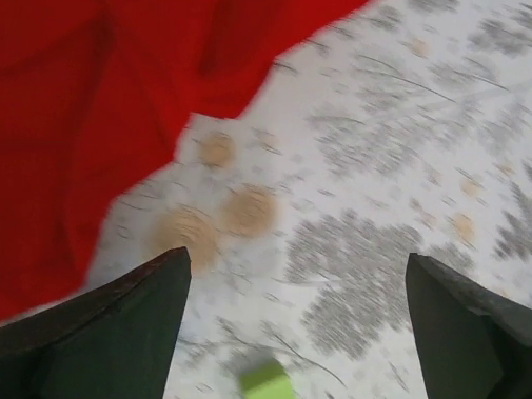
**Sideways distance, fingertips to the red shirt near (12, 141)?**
left 136 mm

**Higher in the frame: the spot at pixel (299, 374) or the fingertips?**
the fingertips

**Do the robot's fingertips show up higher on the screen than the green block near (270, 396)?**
yes

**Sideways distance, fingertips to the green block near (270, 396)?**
left 15 mm

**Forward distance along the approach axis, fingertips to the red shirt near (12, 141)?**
80 mm

